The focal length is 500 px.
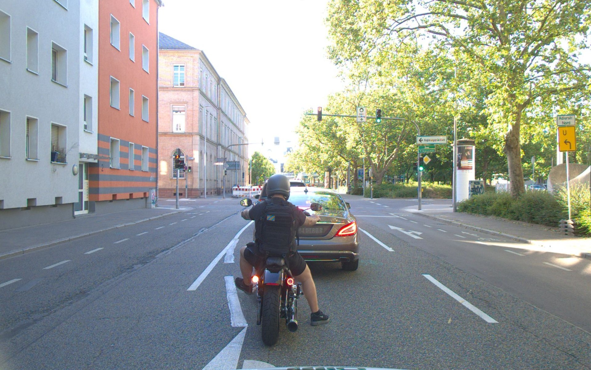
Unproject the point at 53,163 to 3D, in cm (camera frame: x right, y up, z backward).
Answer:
(-873, 61, -1753)

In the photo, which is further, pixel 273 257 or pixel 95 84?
pixel 95 84

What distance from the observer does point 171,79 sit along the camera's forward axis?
48.2 metres

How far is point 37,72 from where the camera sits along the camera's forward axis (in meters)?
16.6

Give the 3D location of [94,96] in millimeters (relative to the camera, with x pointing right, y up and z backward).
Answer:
(-8856, 3469, -21321)

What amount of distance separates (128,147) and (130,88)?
2927 millimetres

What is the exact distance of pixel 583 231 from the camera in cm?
1476

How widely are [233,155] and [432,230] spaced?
192 ft

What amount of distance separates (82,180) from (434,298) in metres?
18.3

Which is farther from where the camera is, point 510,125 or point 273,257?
point 510,125

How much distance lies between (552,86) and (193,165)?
34.2m

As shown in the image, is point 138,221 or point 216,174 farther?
point 216,174

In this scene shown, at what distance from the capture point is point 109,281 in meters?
8.00

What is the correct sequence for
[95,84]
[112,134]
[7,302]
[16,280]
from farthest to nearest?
[112,134] → [95,84] → [16,280] → [7,302]

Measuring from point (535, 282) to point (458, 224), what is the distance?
42.2 feet

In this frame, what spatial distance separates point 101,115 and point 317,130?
54.1 metres

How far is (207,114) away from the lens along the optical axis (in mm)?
53675

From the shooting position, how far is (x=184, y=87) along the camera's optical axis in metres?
48.3

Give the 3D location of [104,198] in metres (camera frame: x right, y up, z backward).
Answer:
(-8.83, -0.72, -22.42)

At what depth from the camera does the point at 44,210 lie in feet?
56.7

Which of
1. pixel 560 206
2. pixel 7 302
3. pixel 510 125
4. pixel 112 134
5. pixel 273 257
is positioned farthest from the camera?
pixel 112 134

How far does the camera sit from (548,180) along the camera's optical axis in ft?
60.2

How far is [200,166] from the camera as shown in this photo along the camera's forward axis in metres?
48.7
